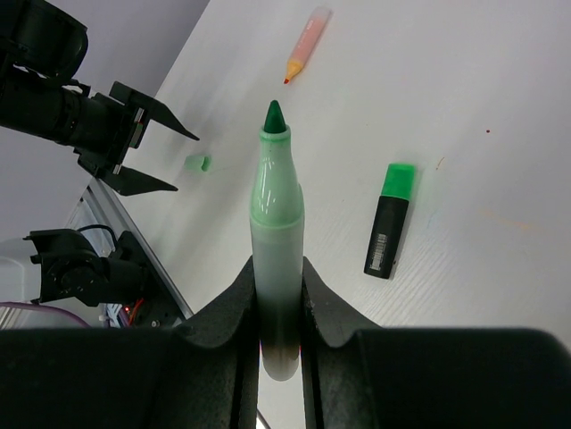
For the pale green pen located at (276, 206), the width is 13 millimeters.
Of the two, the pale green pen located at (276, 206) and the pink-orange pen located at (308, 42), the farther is the pink-orange pen.
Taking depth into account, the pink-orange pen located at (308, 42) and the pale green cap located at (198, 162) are 215 millimeters apart.
